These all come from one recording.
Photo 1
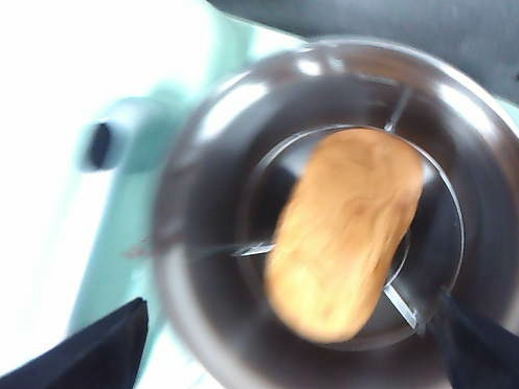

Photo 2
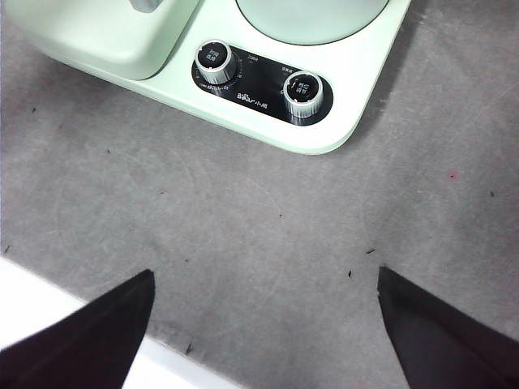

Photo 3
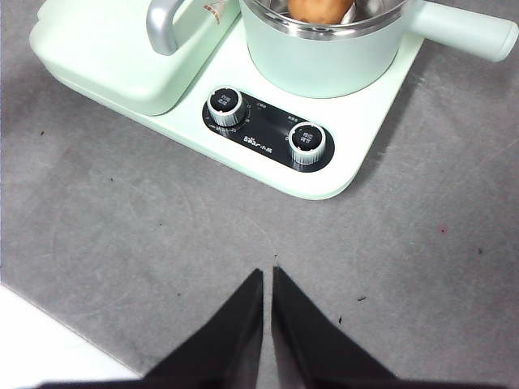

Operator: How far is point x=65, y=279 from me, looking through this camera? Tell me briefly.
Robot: That's 37.1 centimeters.
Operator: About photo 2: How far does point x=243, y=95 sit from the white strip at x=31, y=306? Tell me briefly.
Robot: Around 29.4 centimeters.
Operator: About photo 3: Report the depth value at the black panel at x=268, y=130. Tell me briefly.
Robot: It's about 34.6 centimeters away.
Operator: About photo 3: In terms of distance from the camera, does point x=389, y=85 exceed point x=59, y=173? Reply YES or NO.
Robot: NO
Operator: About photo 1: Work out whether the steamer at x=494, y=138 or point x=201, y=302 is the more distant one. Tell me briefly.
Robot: I'd go with point x=201, y=302.
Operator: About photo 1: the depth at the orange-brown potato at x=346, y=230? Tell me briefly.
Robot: 19.0 centimeters.
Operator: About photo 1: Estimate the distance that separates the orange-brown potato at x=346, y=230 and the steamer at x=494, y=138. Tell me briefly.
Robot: Looks like 6.5 centimeters.
